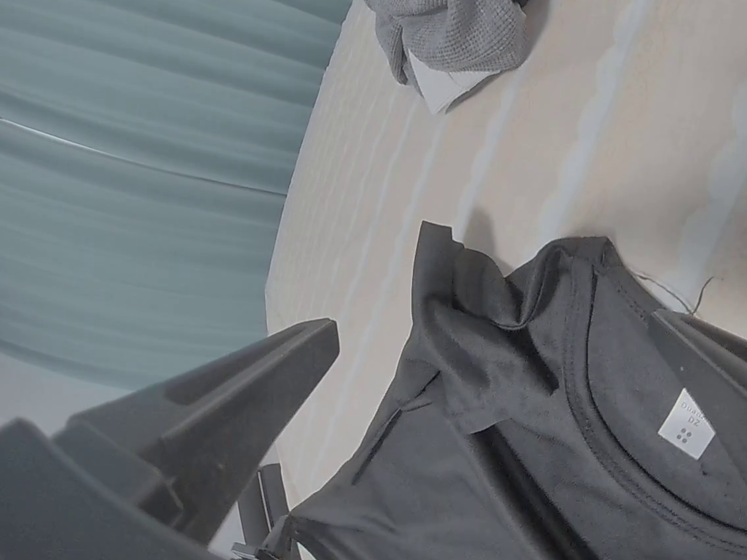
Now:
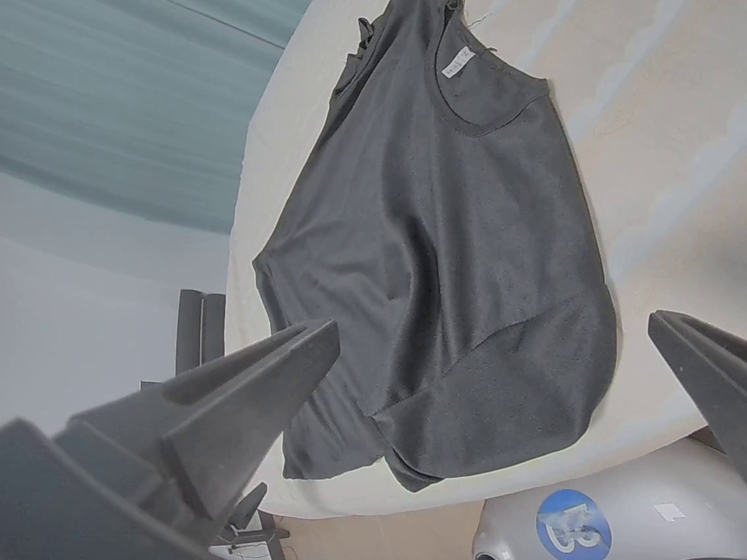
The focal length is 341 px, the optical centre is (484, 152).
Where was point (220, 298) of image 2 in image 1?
[276, 468]
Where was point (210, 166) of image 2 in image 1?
[233, 331]
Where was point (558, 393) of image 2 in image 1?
out of view
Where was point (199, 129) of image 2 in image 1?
[213, 296]
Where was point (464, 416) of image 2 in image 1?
out of view
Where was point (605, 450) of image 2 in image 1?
out of view
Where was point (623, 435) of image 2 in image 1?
out of view
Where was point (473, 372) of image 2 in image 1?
out of view
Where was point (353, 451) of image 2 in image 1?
out of view
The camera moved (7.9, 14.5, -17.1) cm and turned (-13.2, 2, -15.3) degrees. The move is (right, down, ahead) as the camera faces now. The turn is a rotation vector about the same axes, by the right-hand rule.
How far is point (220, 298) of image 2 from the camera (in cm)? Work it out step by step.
Same point in image 1: (276, 468)
Lens distortion: too large to triangulate
Estimated depth ~ 185.1 cm
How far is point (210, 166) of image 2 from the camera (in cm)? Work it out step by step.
Same point in image 1: (233, 331)
Lens distortion: too large to triangulate
Estimated depth ~ 175.5 cm
